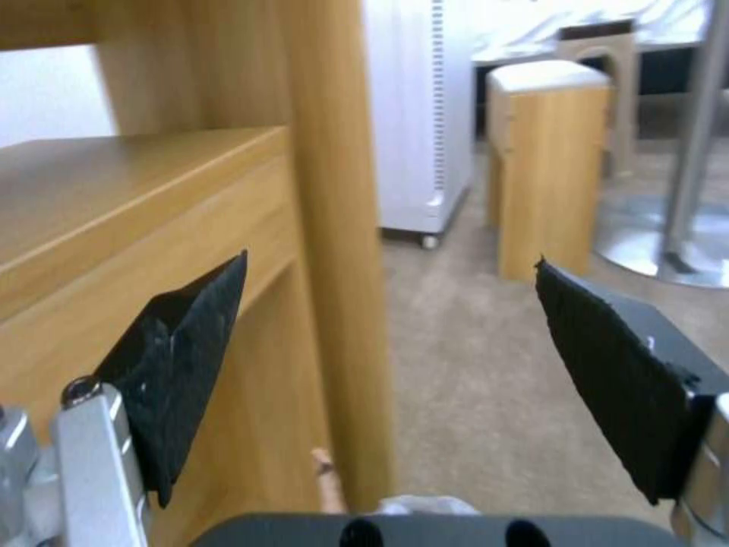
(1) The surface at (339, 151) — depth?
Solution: 436 millimetres
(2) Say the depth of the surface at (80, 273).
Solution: 207 millimetres
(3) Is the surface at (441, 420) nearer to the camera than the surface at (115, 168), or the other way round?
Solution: The surface at (115, 168)
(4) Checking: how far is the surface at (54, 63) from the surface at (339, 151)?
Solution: 692 millimetres
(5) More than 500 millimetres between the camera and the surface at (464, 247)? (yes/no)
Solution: Yes
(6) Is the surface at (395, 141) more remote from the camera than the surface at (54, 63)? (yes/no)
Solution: Yes
